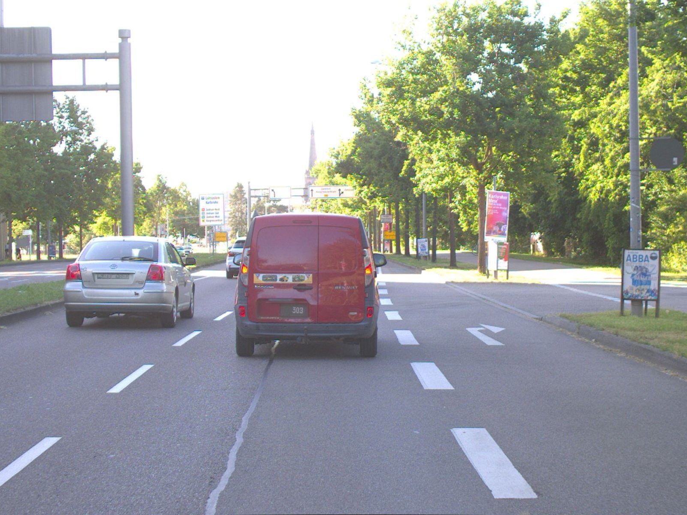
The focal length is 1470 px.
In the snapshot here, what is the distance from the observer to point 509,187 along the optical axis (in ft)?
153

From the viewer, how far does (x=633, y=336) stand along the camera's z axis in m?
20.2

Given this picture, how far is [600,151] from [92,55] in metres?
24.4

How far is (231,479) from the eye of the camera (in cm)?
932

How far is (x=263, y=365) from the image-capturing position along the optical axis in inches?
673

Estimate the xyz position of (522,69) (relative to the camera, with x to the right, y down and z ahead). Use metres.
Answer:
(5.83, -6.06, 47.78)

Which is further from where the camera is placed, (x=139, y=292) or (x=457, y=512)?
(x=139, y=292)

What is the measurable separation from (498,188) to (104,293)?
29.9 m

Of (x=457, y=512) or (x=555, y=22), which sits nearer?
(x=457, y=512)

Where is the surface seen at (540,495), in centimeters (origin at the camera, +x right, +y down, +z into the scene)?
(117, 141, 875)

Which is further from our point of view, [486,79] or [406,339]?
[486,79]

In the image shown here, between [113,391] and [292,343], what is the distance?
13.0 ft

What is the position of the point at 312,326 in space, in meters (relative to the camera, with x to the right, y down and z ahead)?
(-0.36, 0.80, 17.07)

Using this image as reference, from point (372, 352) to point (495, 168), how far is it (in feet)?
110

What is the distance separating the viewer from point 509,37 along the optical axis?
48.4m

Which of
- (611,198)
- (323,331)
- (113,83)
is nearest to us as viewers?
(323,331)

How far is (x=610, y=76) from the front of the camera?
64409 mm

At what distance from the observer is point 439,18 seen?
161ft

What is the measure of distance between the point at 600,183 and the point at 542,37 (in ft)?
46.5

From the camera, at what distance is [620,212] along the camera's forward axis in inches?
2390

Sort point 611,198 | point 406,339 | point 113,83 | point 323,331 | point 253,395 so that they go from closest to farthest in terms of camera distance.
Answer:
1. point 253,395
2. point 323,331
3. point 406,339
4. point 113,83
5. point 611,198

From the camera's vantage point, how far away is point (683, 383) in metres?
15.7

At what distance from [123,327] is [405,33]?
1045 inches
